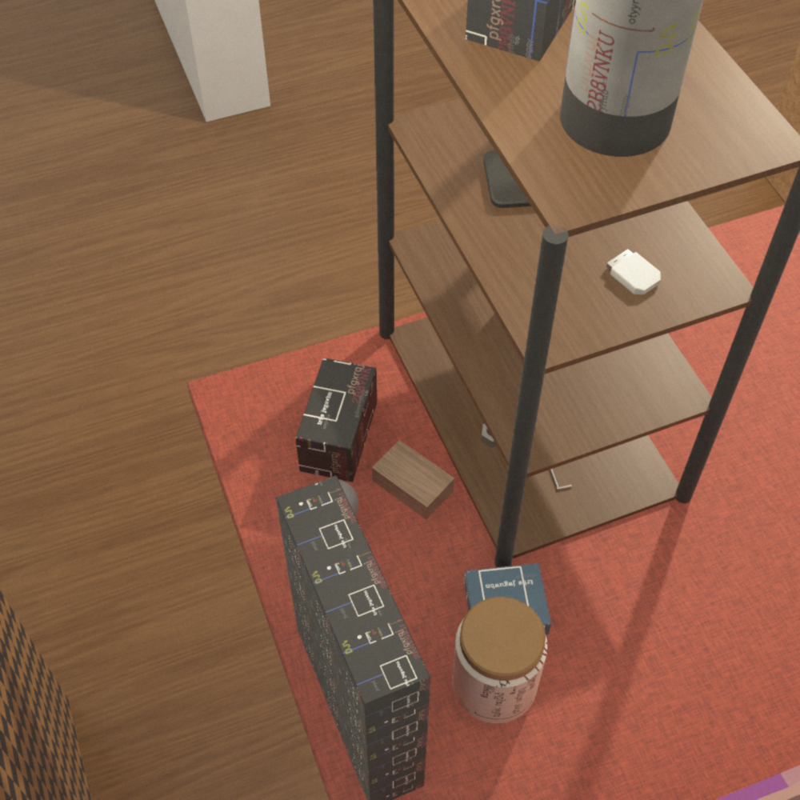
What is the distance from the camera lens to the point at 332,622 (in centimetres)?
92.9

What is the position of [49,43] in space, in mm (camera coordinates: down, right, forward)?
(-915, -901, 2988)

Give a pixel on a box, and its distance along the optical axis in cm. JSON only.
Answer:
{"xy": [356, 640], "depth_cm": 92.1}

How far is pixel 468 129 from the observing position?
1160mm

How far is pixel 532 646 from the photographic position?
42.56 inches

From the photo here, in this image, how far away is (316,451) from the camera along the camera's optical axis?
1.288 meters

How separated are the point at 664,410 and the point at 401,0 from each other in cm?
47.2

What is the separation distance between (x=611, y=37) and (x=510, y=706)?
24.90 inches

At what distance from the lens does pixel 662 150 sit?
0.899 meters

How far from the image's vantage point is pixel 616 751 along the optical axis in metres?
1.146

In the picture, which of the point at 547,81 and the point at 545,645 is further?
the point at 545,645

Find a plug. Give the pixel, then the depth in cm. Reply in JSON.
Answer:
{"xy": [634, 272], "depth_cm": 103.8}

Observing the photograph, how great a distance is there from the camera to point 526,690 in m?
1.104

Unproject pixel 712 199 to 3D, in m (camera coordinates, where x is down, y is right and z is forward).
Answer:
(-0.460, 0.717, 2.670)

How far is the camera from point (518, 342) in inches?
39.54

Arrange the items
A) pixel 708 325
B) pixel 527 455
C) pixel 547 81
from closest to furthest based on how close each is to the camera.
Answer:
pixel 547 81
pixel 527 455
pixel 708 325

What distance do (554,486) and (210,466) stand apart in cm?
108.0

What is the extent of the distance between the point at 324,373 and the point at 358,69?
5.893 feet
